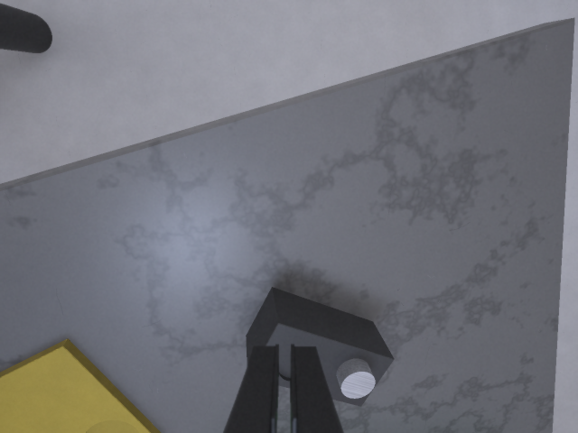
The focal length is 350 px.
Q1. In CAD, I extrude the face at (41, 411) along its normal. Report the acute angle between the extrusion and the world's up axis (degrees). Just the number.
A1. 0

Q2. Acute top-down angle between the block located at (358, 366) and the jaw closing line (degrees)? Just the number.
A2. 26

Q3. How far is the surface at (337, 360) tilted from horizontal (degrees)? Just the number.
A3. 1

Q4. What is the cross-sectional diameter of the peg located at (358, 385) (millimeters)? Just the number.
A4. 26

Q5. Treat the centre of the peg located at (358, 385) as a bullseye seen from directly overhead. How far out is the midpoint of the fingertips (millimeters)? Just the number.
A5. 140

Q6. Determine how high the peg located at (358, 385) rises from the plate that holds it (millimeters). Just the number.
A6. 13

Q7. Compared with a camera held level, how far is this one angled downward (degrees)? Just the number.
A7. 67

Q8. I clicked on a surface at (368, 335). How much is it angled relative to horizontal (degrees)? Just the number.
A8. 90

